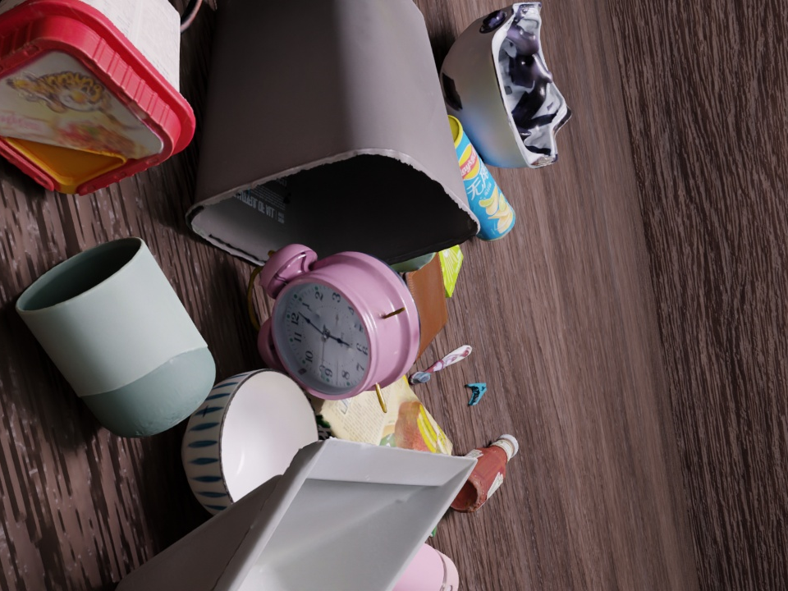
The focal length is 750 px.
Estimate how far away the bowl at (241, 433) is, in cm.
57.0
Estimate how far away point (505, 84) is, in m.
1.01
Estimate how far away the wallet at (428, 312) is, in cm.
90.1
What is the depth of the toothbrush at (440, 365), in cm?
97.7
